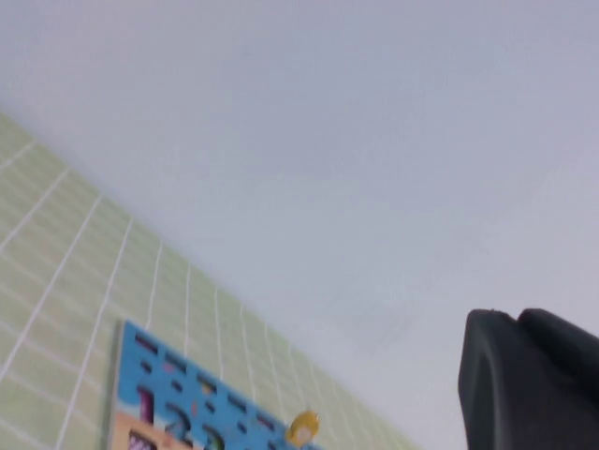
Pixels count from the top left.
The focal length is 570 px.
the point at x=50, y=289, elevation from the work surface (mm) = 0
